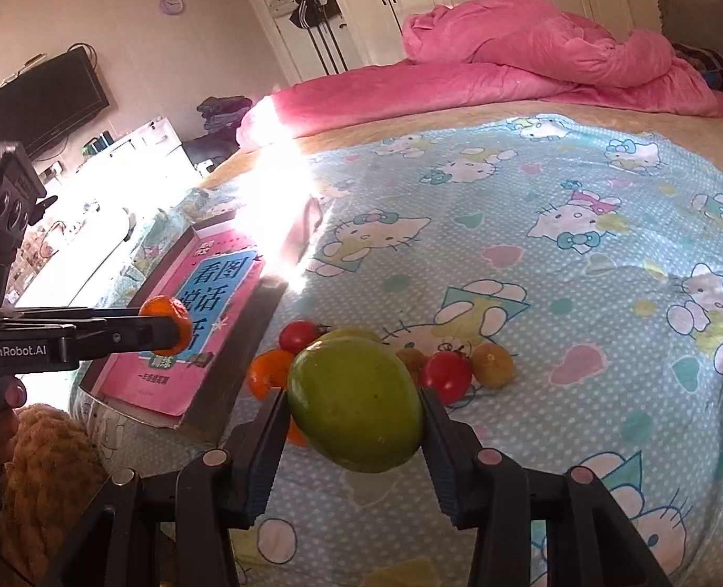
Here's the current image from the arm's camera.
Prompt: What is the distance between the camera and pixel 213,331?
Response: approx. 283 millimetres

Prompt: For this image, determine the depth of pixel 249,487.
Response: approx. 64 millimetres

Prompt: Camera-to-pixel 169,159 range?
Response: approx. 1368 millimetres

